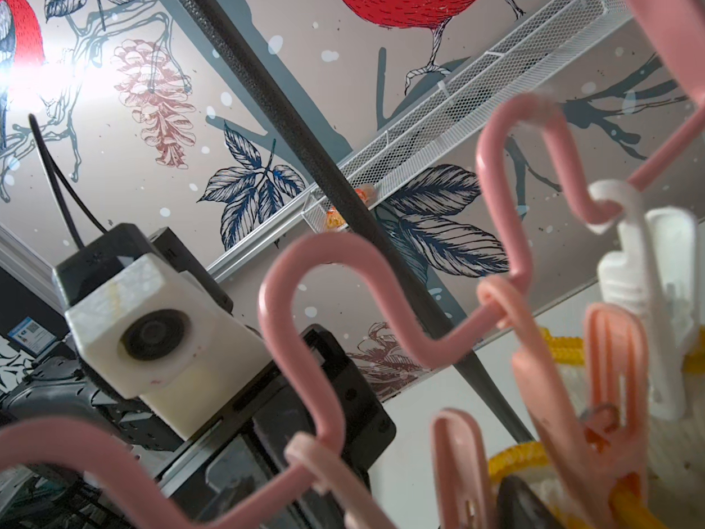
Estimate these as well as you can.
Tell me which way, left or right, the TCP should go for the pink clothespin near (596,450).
right
